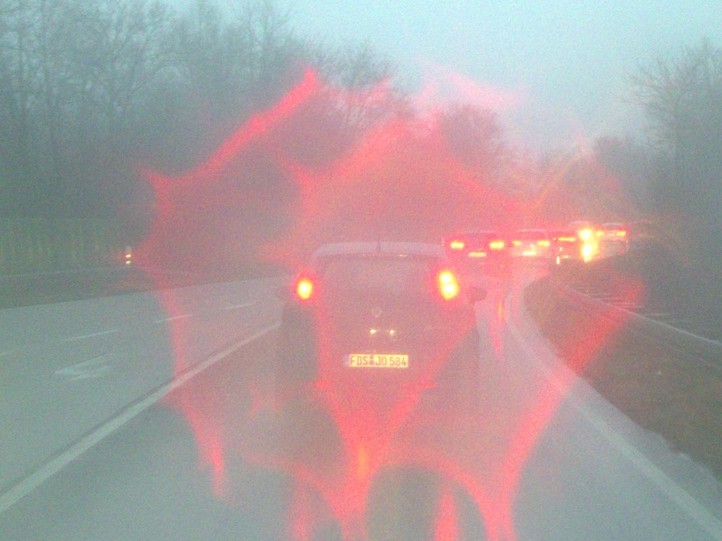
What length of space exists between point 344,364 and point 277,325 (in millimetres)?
582

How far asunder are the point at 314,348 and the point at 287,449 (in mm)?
775

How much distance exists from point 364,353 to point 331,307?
1.41 ft

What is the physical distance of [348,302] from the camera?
50.8 feet

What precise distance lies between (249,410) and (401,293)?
145 centimetres

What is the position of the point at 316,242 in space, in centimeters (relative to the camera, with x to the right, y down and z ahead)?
(-33, -21, 1555)

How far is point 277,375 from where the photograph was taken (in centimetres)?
1547

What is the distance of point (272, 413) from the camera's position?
15553mm

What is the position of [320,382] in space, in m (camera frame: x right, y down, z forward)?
(-0.30, 0.83, 15.48)

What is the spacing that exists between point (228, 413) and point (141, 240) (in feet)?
124

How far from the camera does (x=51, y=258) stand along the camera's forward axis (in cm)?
4540

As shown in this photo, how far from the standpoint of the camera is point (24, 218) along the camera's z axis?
44150 mm

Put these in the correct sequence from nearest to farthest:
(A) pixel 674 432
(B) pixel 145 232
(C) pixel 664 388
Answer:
(A) pixel 674 432
(C) pixel 664 388
(B) pixel 145 232

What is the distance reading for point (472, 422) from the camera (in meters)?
15.4

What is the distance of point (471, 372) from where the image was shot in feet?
50.6

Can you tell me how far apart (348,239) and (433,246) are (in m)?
0.66

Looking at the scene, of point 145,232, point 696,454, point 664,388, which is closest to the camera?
point 696,454

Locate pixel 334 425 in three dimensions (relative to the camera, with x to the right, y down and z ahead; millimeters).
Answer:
(-196, 1159, 15506)

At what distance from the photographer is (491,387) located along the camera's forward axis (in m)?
15.4

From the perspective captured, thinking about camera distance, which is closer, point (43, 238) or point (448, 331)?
point (448, 331)

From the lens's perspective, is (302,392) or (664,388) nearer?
(302,392)

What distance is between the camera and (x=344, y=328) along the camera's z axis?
1551 cm
